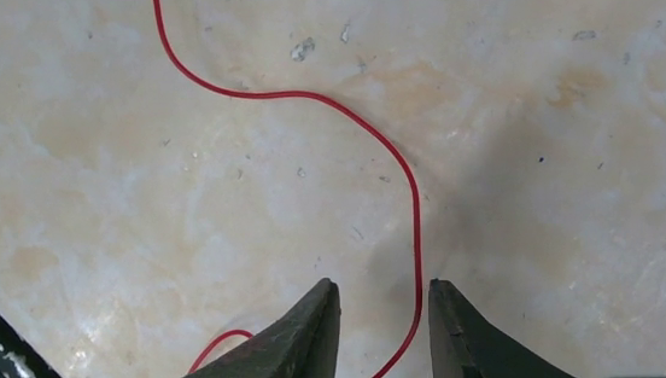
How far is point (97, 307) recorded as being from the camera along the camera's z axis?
0.211 m

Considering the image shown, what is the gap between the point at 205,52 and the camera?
186 millimetres

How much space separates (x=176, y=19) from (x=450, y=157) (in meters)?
0.105

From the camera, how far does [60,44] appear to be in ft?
0.679

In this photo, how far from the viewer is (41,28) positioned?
0.210 metres

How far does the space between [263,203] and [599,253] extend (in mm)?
109

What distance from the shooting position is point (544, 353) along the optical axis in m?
0.151

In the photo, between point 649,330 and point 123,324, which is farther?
point 123,324

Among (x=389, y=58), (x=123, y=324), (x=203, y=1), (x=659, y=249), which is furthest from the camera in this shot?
(x=123, y=324)

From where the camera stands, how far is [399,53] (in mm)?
161

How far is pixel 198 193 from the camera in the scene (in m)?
0.191

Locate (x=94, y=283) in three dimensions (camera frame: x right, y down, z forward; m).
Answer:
(-0.091, 0.036, 0.211)

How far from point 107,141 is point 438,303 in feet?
0.465

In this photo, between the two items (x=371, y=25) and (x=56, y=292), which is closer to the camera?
(x=371, y=25)

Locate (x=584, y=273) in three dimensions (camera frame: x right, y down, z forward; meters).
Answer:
(0.075, 0.025, 0.145)

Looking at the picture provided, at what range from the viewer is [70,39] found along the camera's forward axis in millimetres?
205

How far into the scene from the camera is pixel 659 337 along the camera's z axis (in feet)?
0.455

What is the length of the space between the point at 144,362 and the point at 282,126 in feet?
0.351

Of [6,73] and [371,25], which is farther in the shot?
[6,73]

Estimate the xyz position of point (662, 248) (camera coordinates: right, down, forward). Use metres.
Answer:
(0.094, 0.017, 0.137)

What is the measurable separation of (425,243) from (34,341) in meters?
0.168

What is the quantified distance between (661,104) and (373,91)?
0.084 meters

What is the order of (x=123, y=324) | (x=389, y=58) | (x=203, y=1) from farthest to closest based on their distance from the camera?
(x=123, y=324) > (x=203, y=1) > (x=389, y=58)
